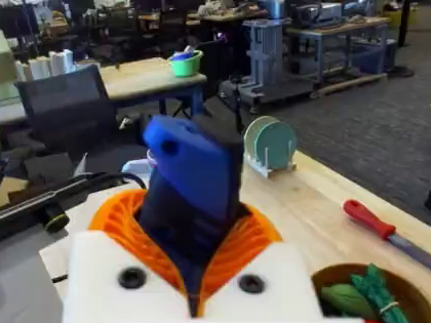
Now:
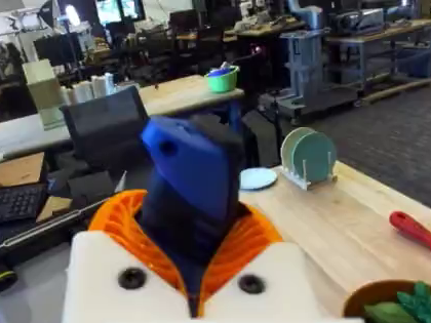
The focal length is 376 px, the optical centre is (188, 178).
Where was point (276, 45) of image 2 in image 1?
[239, 32]
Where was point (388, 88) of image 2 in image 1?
[342, 82]
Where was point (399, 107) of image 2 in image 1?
[351, 100]
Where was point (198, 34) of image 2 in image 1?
[161, 15]
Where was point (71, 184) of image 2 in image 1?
[27, 164]
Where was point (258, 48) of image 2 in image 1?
[220, 34]
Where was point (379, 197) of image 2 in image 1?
[334, 186]
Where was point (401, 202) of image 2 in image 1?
[354, 191]
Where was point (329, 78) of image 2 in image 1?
[288, 68]
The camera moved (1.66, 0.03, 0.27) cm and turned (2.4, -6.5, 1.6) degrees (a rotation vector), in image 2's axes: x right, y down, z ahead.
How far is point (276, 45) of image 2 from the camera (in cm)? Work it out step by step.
In image 1: (239, 32)
Lens distortion: small
With the camera's turn undone = (239, 32) rotated by (-2.4, 6.5, -1.6) degrees = (278, 45)
Parallax in x = 278 - 276 = 2 px, too small to triangulate
Depth ~ 458.8 cm
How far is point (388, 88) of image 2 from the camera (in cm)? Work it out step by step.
In image 1: (342, 82)
Lens distortion: small
With the camera's turn undone = (342, 82) rotated by (-2.4, 6.5, -1.6) degrees = (390, 89)
Parallax in x = 390 - 388 = 2 px, too small to triangulate
Depth ~ 422.8 cm
